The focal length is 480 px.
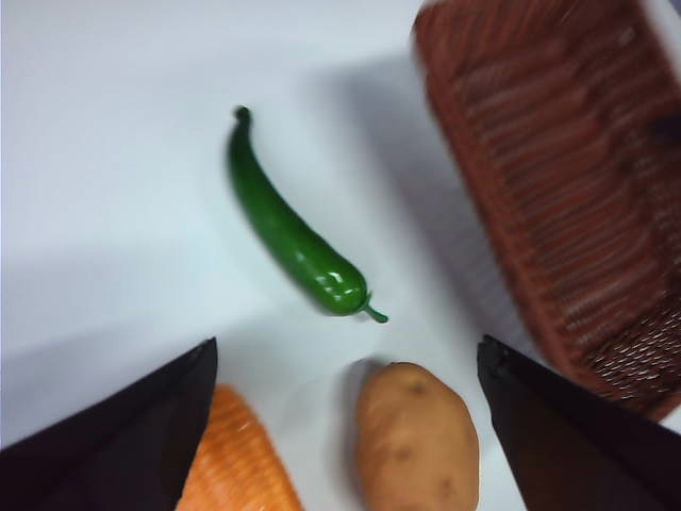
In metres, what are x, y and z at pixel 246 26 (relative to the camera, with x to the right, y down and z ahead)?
(-0.081, -0.183, 0.386)

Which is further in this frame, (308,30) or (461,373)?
(308,30)

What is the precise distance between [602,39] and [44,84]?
15.22 inches

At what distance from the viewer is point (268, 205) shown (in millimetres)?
297

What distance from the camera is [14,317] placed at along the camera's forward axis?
0.241 m

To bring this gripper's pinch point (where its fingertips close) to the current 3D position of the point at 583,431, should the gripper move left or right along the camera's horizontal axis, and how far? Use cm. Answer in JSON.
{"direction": "right", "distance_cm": 4.1}

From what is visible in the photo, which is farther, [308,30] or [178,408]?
[308,30]

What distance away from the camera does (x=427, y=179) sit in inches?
15.62

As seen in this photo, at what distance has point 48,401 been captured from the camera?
0.233m

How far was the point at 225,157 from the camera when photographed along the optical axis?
0.331 m

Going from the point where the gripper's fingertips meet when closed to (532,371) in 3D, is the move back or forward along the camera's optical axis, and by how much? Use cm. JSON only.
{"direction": "back", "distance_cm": 2.5}

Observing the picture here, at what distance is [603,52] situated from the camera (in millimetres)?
367

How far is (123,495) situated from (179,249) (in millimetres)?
219

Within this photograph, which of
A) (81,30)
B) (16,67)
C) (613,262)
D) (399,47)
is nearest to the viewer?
(16,67)

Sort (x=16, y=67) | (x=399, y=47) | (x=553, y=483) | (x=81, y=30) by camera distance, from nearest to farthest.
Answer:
(x=553, y=483), (x=16, y=67), (x=81, y=30), (x=399, y=47)

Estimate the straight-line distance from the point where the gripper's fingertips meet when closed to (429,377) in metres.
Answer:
0.147

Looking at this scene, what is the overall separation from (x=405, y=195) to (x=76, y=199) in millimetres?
226

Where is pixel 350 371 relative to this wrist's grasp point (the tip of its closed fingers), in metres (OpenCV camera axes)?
(0.001, 0.046, 0.175)

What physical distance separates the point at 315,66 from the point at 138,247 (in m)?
0.215

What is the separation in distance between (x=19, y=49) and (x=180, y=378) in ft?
0.969

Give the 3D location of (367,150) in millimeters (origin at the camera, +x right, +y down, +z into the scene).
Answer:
(15, -84, 385)

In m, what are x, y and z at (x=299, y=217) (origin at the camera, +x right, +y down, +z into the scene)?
(-0.031, -0.024, 0.305)

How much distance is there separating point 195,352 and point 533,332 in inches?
8.28

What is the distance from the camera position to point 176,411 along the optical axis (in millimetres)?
104

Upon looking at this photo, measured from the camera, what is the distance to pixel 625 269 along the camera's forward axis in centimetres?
37.1

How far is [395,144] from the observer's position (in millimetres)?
399

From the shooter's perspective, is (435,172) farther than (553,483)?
Yes
